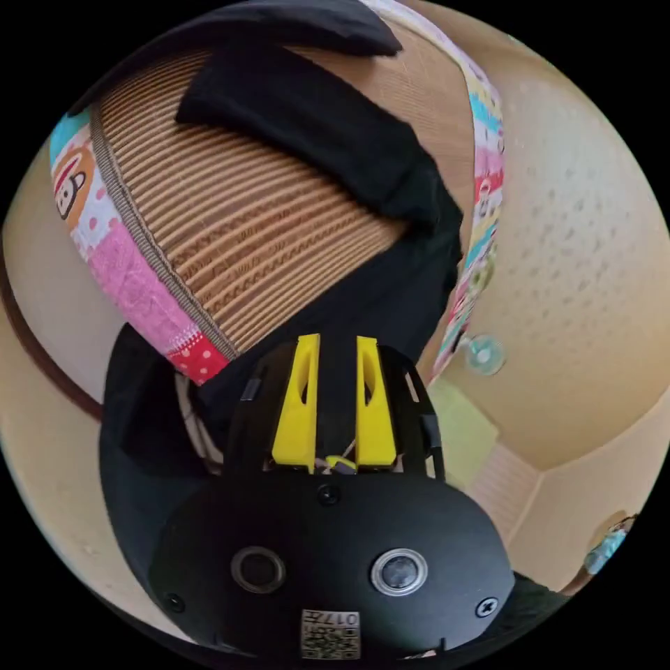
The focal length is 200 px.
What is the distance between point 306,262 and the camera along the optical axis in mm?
236

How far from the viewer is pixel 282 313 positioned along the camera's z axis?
252 mm

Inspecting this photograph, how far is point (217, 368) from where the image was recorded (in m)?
0.230

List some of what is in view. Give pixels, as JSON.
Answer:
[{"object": "ribbed mat", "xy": [229, 229]}, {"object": "black long sleeve", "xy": [376, 293]}, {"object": "colourful patterned sheet", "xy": [132, 273]}]

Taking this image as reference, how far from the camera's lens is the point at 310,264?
0.782ft
